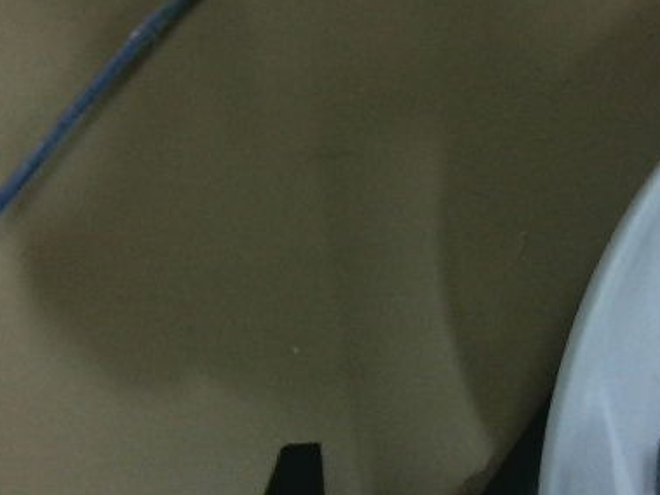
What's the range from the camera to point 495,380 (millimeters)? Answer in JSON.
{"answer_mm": 195}

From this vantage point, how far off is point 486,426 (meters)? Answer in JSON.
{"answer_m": 0.198}

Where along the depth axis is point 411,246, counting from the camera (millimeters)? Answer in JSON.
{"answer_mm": 185}

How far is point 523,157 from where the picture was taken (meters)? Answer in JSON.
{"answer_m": 0.183}

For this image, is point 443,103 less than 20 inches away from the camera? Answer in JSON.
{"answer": true}

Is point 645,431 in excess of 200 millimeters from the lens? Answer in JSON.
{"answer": false}

